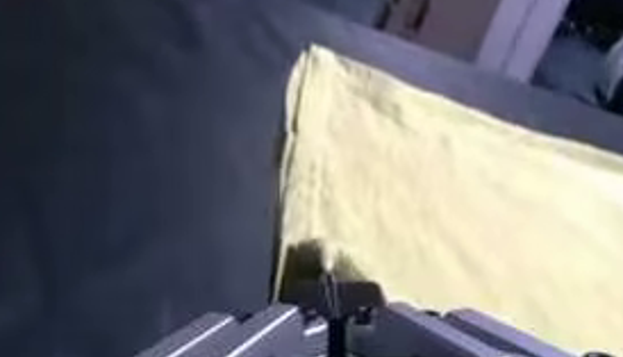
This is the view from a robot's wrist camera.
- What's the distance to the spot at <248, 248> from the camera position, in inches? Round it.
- ~14 in
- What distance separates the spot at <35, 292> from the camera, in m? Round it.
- ~0.29 m
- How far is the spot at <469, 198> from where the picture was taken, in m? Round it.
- ~0.45 m
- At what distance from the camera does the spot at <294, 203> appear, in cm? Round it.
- ~38 cm
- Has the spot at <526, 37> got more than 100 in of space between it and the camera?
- no
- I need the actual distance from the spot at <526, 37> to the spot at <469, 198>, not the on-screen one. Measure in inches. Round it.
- ~35 in
